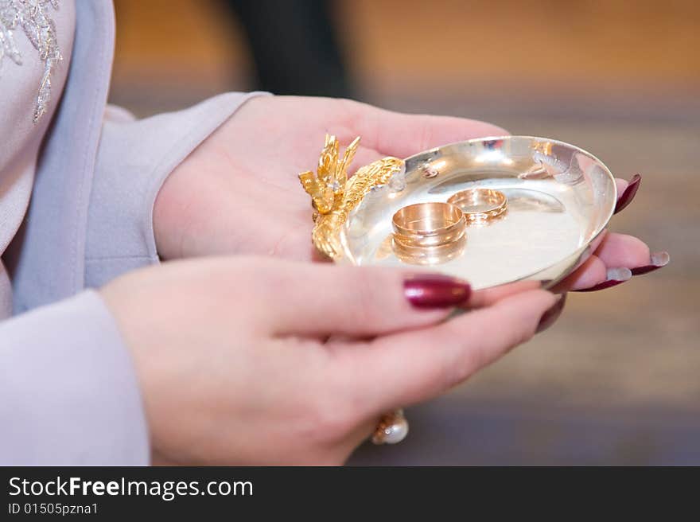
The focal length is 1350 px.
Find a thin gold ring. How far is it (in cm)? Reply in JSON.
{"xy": [428, 224], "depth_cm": 40.1}
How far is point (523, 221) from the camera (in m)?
0.390
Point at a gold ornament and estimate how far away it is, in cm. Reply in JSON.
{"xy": [340, 190], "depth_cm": 38.7}
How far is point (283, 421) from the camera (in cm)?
31.3
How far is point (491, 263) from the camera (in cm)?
37.1
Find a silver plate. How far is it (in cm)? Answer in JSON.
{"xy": [511, 241], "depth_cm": 38.0}
